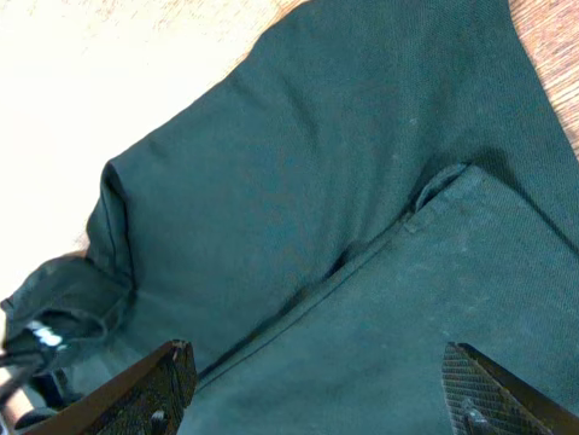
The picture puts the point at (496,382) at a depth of 68mm.
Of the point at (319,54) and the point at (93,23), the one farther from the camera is the point at (93,23).
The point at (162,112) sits 295mm from the camera.
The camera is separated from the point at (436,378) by 231mm.
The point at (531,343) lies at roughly 200mm from the camera.
